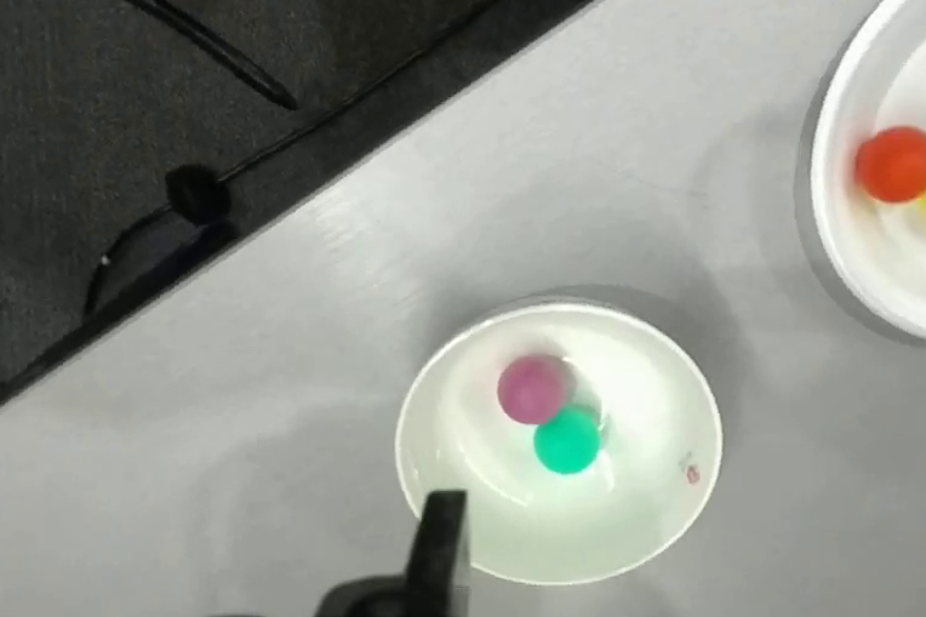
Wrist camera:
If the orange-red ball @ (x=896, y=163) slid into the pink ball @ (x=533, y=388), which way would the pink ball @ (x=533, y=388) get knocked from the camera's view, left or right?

left

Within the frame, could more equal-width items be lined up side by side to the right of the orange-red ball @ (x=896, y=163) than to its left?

no

